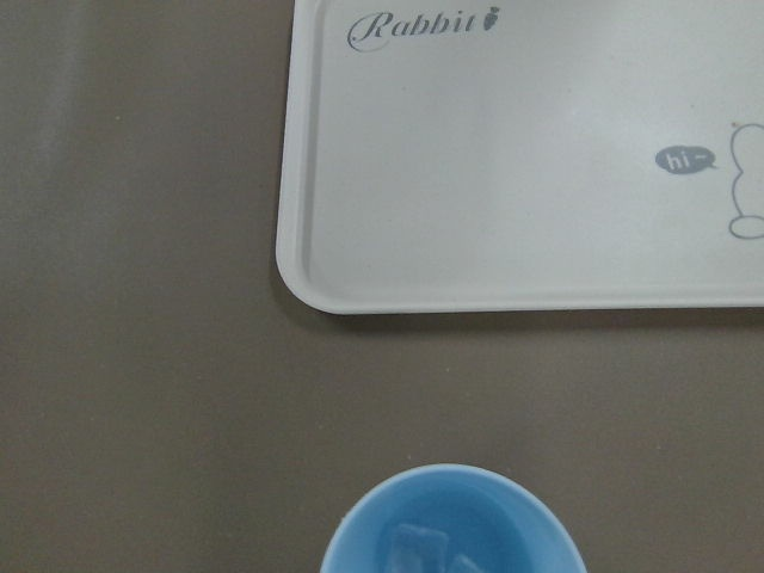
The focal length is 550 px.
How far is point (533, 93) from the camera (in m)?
0.297
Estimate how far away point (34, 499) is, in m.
0.256
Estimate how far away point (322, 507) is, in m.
0.242
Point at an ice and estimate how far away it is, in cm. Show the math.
Location: (418, 548)
Edge pixels: (391, 547), (444, 554)
Size in pixels = √((444 − 391)² + (554 − 547)²) = 53 px
Actual size ≈ 2.2 cm
Depth = focal length × actual size / size in pixels = 550 × 2.2 / 53 = 22.8 cm
